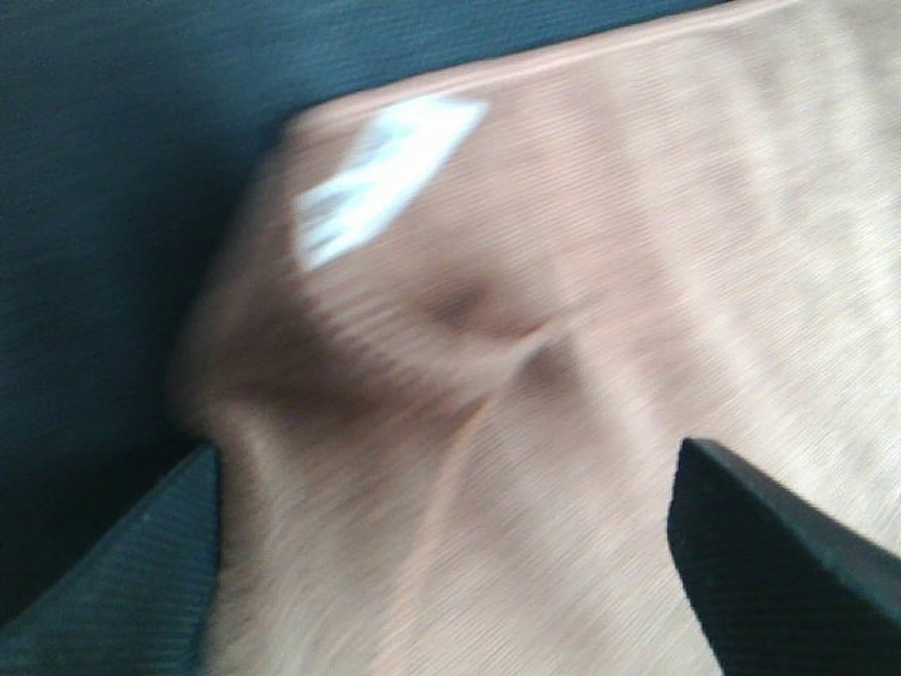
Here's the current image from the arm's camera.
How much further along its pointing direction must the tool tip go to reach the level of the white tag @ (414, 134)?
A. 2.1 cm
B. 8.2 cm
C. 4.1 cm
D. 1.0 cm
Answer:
C
